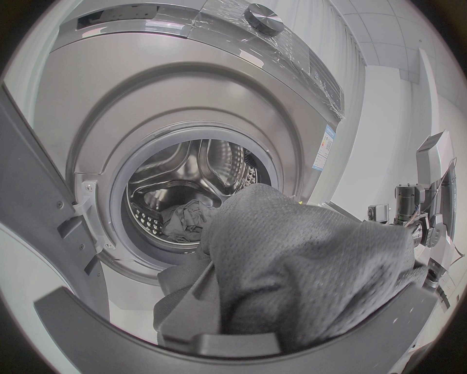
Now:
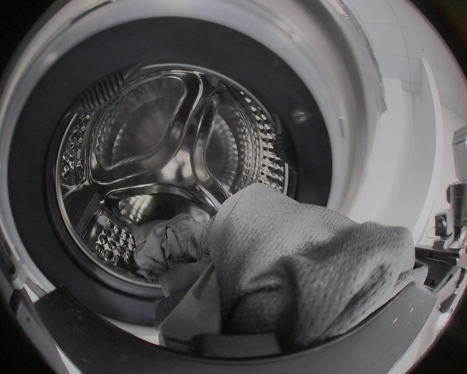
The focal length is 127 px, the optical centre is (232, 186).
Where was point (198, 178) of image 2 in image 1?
[202, 173]
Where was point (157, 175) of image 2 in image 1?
[172, 174]
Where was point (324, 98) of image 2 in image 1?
[253, 147]
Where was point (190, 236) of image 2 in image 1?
[200, 214]
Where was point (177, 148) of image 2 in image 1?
[186, 154]
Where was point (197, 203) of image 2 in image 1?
[202, 191]
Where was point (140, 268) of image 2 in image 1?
[169, 235]
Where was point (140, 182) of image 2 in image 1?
[160, 180]
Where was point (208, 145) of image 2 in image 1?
[208, 149]
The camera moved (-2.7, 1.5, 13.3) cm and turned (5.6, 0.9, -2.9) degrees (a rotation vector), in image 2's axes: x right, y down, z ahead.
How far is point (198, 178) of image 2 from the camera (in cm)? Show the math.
In image 1: (202, 173)
Lens distortion: small
With the camera's turn undone = (202, 173) rotated by (-5.6, -0.9, 2.9) degrees = (200, 184)
Parallax in y = 184 - 178 = 6 px, too small to triangulate
Depth ~ 33.8 cm
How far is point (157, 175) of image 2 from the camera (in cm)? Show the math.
In image 1: (172, 174)
Lens distortion: too large to triangulate
Depth ~ 29.0 cm
